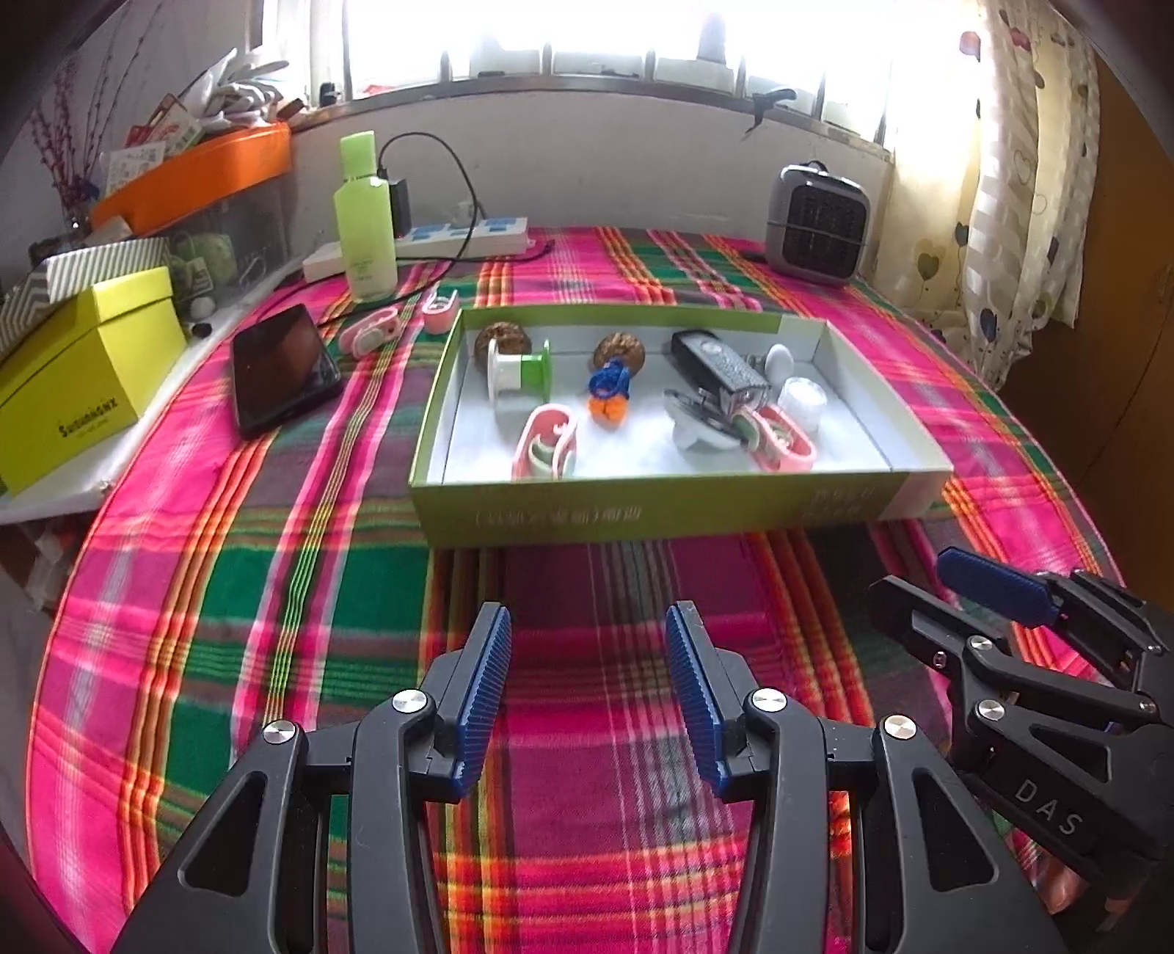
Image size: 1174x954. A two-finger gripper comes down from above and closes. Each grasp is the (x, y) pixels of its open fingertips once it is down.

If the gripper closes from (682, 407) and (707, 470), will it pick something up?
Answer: Yes

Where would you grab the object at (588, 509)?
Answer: [[415, 437], [481, 417]]

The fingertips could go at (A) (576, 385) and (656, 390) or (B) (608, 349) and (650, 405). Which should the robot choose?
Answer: A

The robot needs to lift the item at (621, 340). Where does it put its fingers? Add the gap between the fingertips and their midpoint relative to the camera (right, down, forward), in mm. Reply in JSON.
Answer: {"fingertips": [[580, 382], [655, 387]], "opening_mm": 41, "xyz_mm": [17, -61, 239]}

